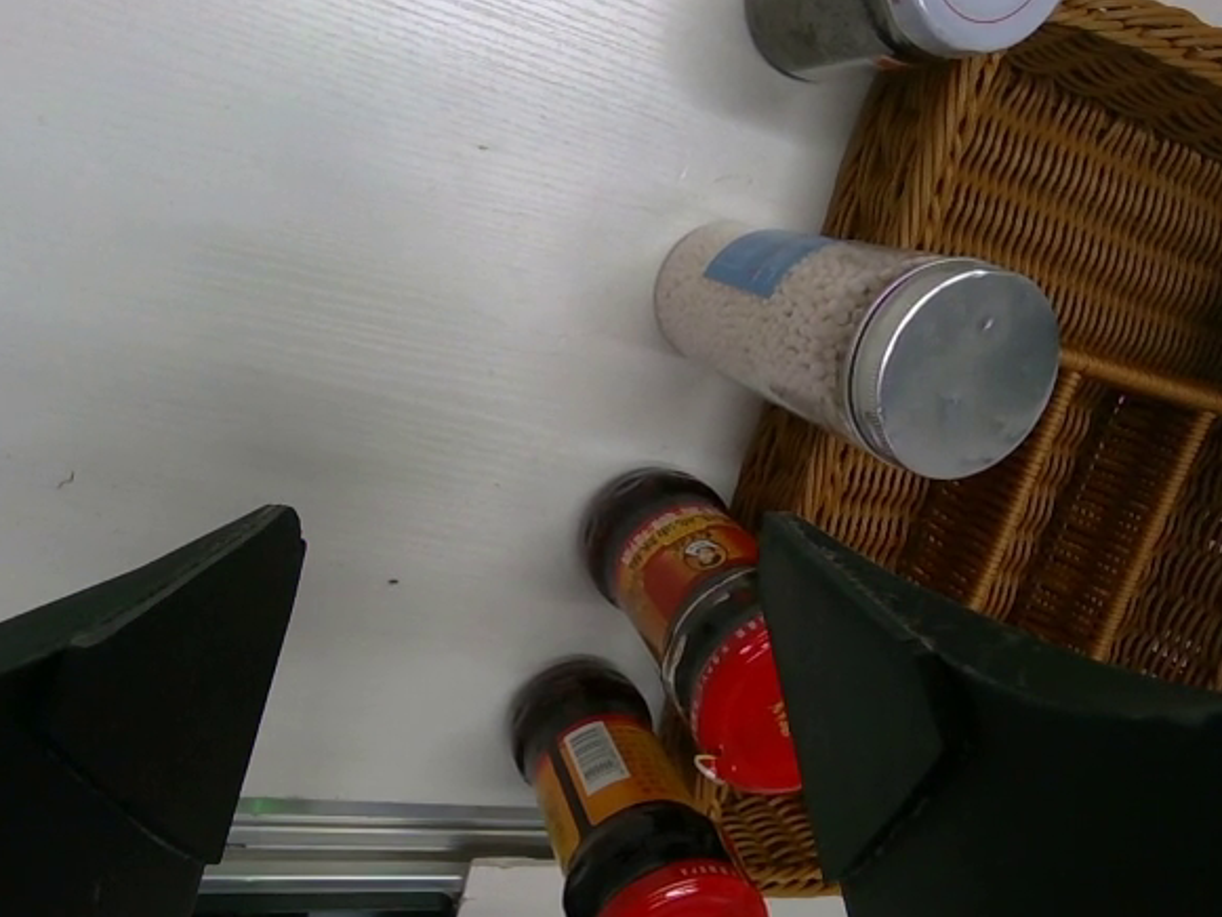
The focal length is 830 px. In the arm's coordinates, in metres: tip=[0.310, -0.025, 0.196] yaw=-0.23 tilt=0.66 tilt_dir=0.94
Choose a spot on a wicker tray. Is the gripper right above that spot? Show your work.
Wicker tray: at (1077, 156)
Spot straight below the gripper: (406, 348)
Offset right in the image ~ 0.299 m
Offset up in the image ~ 0.076 m
Image right, in the arm's axes = (cos(yaw), sin(yaw)) = (cos(-0.23), sin(-0.23)) = (0.974, -0.228)
Image up, in the arm's axes = (-sin(yaw), cos(yaw)) = (0.228, 0.974)
Move = offset right * image right + offset up * image up = 0.299 * (0.974, -0.228) + 0.076 * (0.228, 0.974) = (0.309, 0.006) m
New position = tip + move = (0.310, -0.025) + (0.309, 0.006) = (0.619, -0.019) m
Length of the move = sqrt(0.309**2 + 0.006**2) = 0.309 m
Lined up (within 0.02 m)? 0.309 >= 0.02, so no
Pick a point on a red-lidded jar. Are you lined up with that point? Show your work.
Red-lidded jar: at (669, 556)
Spot straight below the gripper: (406, 348)
Offset right in the image ~ 0.085 m
Offset up in the image ~ -0.068 m
Image right, in the arm's axes = (cos(yaw), sin(yaw)) = (cos(-0.23), sin(-0.23)) = (0.974, -0.228)
Image up, in the arm's axes = (-sin(yaw), cos(yaw)) = (0.228, 0.974)
Move = offset right * image right + offset up * image up = 0.085 * (0.974, -0.228) + (-0.068) * (0.228, 0.974) = (0.067, -0.086) m
New position = tip + move = (0.310, -0.025) + (0.067, -0.086) = (0.377, -0.111) m
Length of the move = sqrt(0.067**2 + (-0.086)**2) = 0.109 m
Lined up (within 0.02 m)? 0.109 >= 0.02, so no
